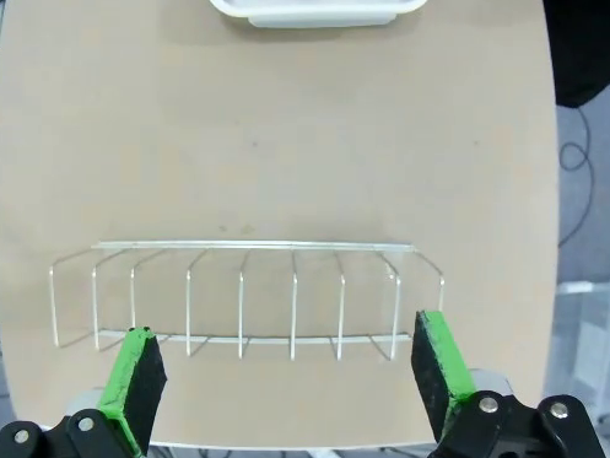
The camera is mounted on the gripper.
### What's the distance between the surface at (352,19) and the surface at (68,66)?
292 millimetres

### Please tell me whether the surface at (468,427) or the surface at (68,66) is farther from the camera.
The surface at (68,66)

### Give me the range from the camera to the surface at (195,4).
401 millimetres

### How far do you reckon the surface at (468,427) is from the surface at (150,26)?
444 millimetres

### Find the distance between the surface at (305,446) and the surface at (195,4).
456 millimetres

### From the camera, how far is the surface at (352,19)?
371 millimetres

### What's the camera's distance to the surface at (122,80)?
402 millimetres

